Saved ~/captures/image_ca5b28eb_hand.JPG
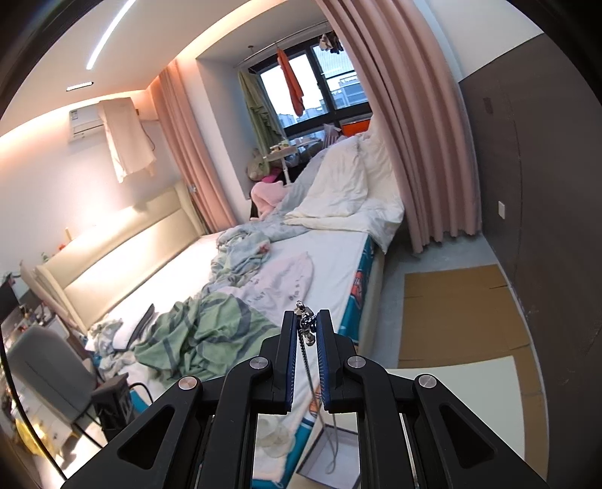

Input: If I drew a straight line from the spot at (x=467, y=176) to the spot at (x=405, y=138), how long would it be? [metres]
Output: 0.52 m
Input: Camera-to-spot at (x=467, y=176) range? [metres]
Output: 1.25 m
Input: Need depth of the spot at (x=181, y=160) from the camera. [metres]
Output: 2.08 m
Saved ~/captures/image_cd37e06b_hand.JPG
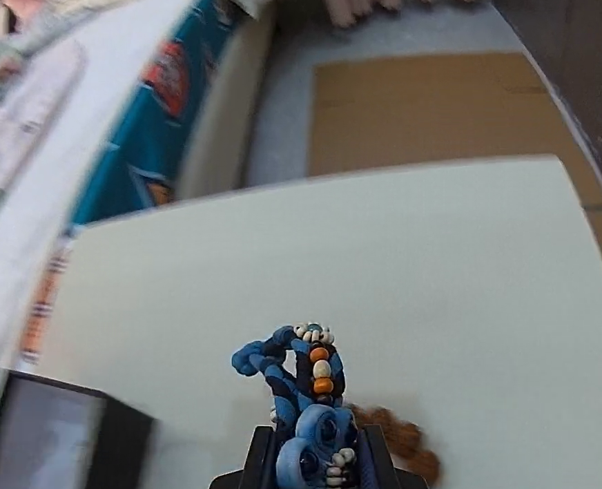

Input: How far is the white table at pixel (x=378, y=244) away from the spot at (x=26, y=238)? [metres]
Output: 0.39 m
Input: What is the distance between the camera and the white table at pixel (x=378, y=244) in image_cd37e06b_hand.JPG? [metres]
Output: 0.29 m
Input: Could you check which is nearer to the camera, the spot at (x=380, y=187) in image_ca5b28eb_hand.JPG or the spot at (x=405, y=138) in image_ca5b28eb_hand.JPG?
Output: The spot at (x=405, y=138) in image_ca5b28eb_hand.JPG
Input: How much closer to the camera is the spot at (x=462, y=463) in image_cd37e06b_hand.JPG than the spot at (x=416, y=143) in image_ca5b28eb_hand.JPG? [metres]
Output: 1.08 m
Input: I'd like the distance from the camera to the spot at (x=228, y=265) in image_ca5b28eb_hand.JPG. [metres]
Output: 1.15 m
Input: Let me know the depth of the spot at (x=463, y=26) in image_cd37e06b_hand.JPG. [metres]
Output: 1.32 m
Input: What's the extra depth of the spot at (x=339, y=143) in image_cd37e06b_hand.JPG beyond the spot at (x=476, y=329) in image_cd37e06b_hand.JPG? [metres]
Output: 0.82 m
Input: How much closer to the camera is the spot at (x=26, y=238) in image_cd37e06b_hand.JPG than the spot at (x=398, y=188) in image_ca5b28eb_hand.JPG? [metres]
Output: 0.94 m
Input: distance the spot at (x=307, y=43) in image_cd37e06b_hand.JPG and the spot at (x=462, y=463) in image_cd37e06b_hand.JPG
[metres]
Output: 1.51 m
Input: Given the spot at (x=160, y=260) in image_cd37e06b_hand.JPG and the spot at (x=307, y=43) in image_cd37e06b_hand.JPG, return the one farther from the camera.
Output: The spot at (x=307, y=43) in image_cd37e06b_hand.JPG
